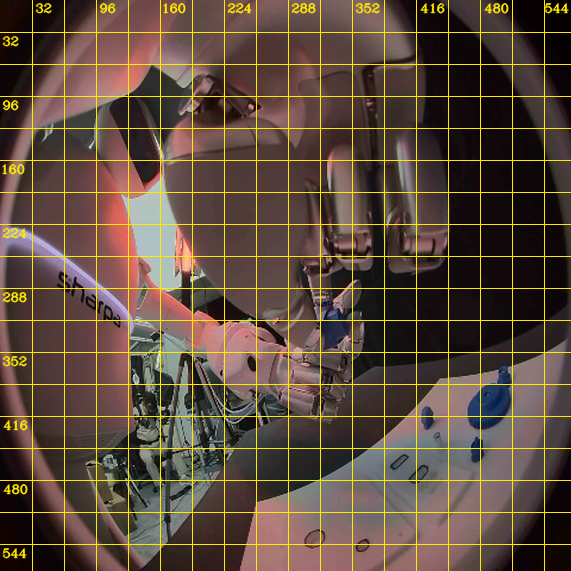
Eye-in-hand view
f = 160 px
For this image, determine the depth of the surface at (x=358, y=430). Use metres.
0.263 m
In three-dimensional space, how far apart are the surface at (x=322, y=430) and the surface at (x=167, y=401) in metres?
2.793 m
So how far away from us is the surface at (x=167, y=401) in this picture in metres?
1.860 m
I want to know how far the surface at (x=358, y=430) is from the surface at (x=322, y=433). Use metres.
0.098 m
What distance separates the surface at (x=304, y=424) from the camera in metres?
0.431 m
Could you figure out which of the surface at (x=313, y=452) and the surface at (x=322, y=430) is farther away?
the surface at (x=322, y=430)
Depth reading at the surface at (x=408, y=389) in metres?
0.288 m
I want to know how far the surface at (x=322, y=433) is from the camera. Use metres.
0.322 m
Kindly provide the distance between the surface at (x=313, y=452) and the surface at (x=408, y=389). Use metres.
0.249 m
